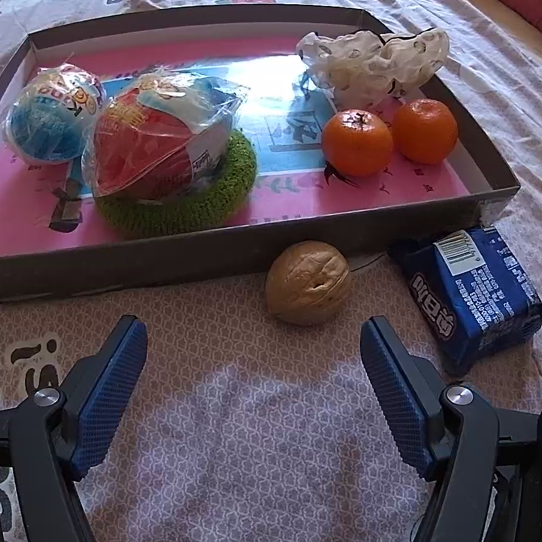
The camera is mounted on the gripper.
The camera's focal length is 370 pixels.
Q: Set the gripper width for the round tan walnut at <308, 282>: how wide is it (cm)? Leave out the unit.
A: 3.3
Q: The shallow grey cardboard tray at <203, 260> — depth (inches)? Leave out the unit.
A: 5.7
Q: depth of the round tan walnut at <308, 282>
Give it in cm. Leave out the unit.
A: 13.2
